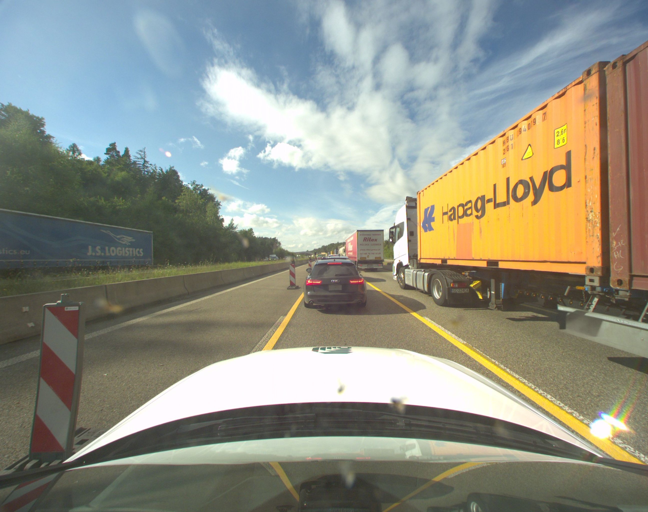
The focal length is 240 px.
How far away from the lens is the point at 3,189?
64.6 feet

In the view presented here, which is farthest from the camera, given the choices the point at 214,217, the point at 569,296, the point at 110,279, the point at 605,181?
the point at 214,217

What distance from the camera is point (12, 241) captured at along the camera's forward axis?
13.2 meters

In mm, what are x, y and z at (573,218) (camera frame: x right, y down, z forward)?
(3310, -481, 3282)

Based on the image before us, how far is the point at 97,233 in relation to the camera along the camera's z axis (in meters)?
18.0

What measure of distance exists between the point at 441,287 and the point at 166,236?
146ft

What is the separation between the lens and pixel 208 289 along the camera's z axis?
11856 mm

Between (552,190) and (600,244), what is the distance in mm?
1021

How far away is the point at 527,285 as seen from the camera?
17.4 feet

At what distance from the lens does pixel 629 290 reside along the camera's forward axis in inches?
106

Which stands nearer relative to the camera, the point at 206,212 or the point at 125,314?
the point at 125,314

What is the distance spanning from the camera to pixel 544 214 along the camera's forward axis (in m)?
3.75

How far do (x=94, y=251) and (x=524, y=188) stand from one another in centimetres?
2462

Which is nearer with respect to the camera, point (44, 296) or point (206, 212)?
point (44, 296)

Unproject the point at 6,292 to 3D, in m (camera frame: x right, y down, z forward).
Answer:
(-7.02, 0.82, 5.28)

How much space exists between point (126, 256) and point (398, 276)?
876 inches

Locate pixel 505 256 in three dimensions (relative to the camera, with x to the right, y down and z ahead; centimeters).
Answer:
(334, 3, 458)

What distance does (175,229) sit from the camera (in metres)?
45.5

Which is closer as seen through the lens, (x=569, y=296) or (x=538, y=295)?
(x=569, y=296)

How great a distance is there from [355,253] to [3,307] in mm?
21015

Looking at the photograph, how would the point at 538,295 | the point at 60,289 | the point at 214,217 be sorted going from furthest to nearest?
the point at 214,217
the point at 60,289
the point at 538,295

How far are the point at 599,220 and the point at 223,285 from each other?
46.2 feet

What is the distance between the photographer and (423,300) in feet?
26.6
